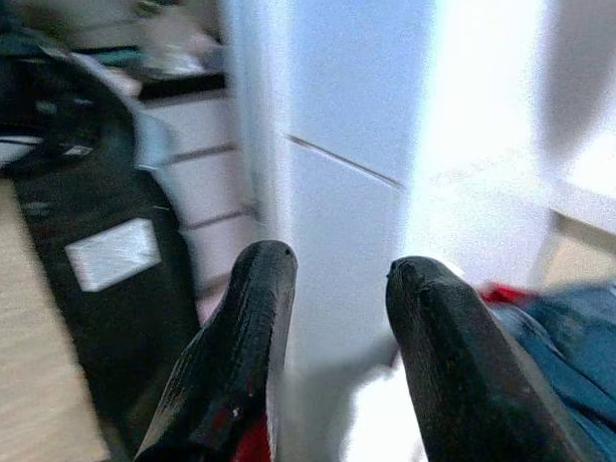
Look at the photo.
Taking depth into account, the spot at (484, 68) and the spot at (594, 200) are 27.4 cm apart.
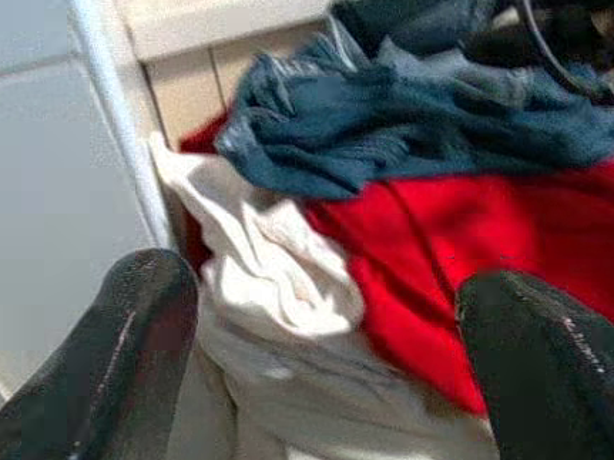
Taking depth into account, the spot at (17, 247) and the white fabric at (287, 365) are 15.8 cm apart.
